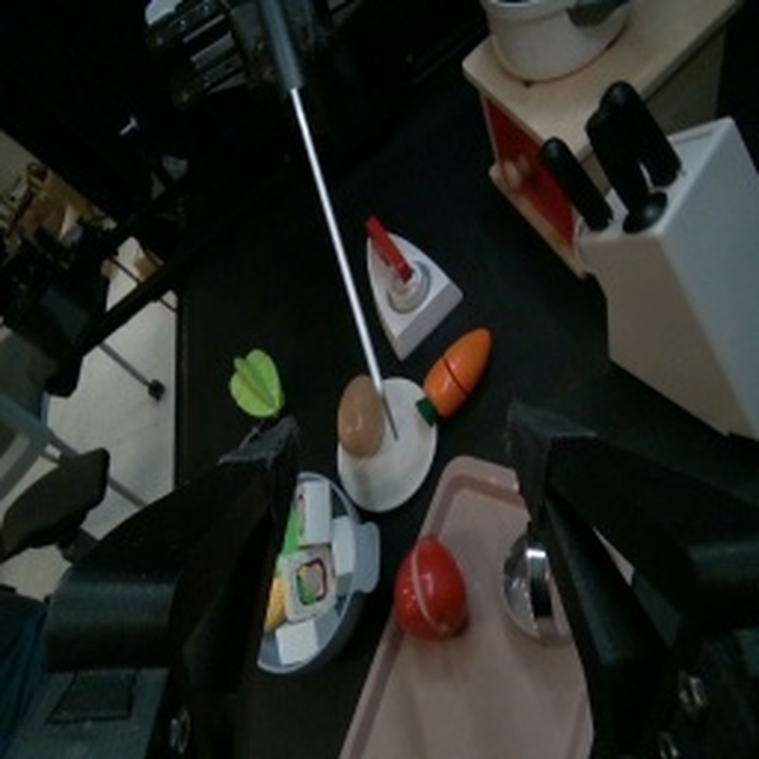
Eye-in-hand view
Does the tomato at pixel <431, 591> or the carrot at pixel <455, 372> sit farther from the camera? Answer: the carrot
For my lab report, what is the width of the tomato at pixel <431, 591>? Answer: 4.8 centimeters
